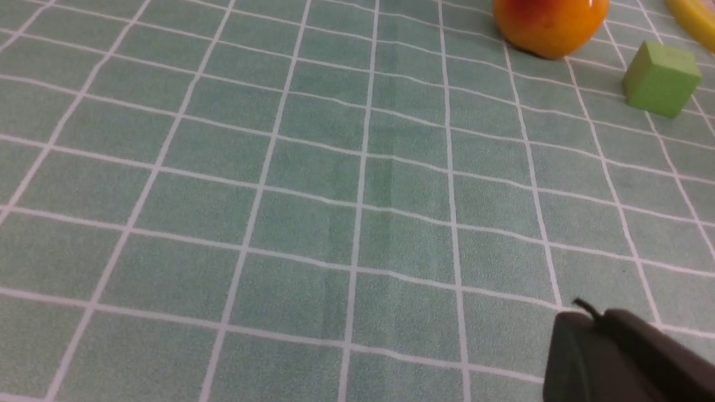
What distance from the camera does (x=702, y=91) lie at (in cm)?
45.8

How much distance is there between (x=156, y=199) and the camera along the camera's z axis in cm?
26.8

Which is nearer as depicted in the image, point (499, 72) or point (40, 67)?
point (40, 67)

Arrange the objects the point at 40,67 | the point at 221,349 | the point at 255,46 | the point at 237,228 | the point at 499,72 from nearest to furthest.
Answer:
1. the point at 221,349
2. the point at 237,228
3. the point at 40,67
4. the point at 255,46
5. the point at 499,72

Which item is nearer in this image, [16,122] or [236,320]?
[236,320]

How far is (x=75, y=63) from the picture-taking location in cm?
32.3

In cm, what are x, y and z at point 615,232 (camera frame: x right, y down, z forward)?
(13.6, 1.6, 32.1)

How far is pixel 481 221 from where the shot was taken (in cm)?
30.4

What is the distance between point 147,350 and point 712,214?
31.2 centimetres

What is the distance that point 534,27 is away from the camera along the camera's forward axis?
1.351 feet

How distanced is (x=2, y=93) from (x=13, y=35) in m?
0.052

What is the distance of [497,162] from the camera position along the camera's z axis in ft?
1.120

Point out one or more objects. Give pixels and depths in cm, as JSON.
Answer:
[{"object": "blue tablecloth", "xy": [298, 223], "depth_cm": 27.6}, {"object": "green cube", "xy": [662, 78], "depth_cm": 40.0}, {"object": "pear", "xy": [551, 3], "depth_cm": 39.9}]

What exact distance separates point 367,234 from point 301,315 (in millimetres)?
57

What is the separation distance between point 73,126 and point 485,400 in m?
0.222

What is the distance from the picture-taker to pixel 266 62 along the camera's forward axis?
362 millimetres

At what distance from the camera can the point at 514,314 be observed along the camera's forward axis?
0.265 metres

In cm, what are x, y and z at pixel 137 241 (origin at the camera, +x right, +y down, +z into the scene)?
(-9.0, 1.7, 24.9)
